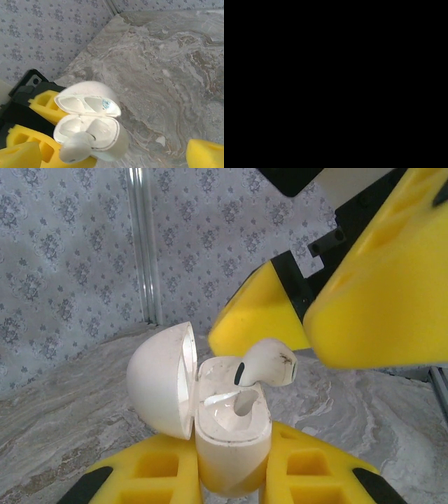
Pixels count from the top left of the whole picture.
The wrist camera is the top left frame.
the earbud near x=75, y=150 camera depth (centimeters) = 9
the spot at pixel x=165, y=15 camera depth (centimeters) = 62
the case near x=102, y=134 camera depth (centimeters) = 10
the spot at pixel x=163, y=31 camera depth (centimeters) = 56
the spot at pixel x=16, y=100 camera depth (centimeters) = 15
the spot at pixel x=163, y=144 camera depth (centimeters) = 34
